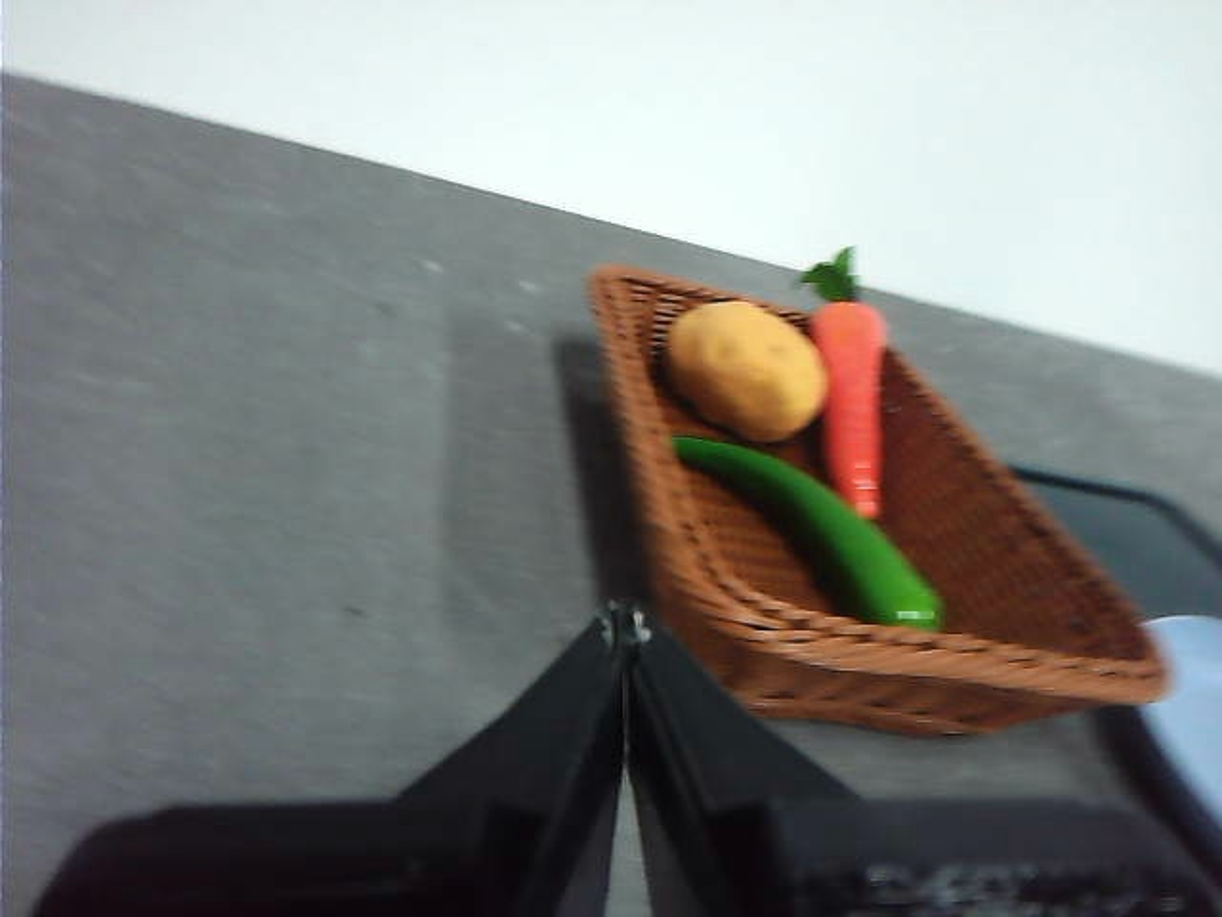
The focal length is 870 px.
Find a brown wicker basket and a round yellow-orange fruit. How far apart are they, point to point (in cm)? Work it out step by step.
Brown wicker basket: at (1070, 660), depth: about 28.8 cm
Round yellow-orange fruit: at (745, 369), depth: about 43.3 cm
Gap in the image plane: about 14.1 cm
Depth gap = 43.3 - 28.8 = 14.5 cm
Distance = sqrt(gap in the image plane^2 + depth gap^2) = sqrt(14.1^2 + 14.5^2) = 20.2 cm
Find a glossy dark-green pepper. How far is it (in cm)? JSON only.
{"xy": [812, 530], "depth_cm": 36.9}
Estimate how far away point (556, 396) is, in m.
0.469
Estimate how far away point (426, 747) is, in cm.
25.8
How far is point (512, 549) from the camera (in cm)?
34.8
